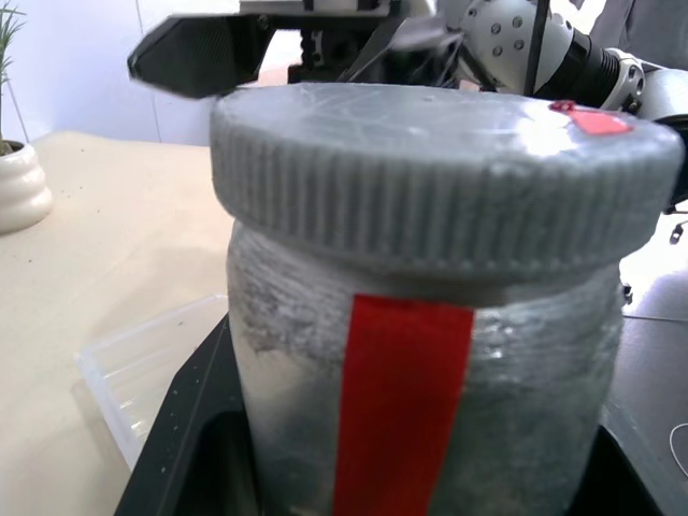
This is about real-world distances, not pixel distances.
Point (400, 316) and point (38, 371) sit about 0.378 m from each other.
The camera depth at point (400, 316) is 0.055 m.
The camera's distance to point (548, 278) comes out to 0.054 m.
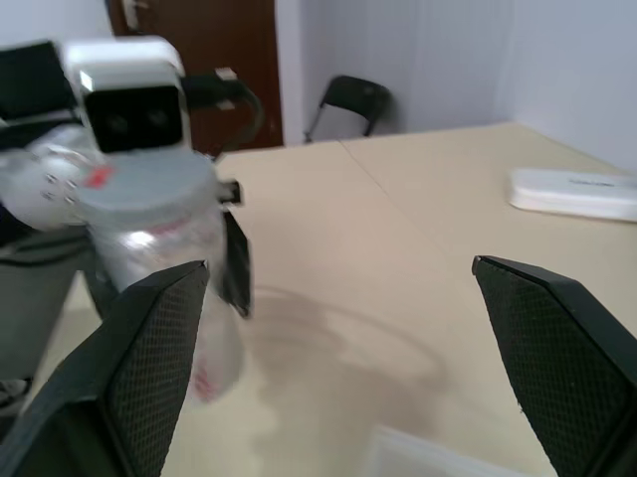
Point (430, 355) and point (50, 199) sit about 0.289 m from each other.
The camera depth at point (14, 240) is 0.270 m.
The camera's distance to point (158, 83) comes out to 0.164 m.
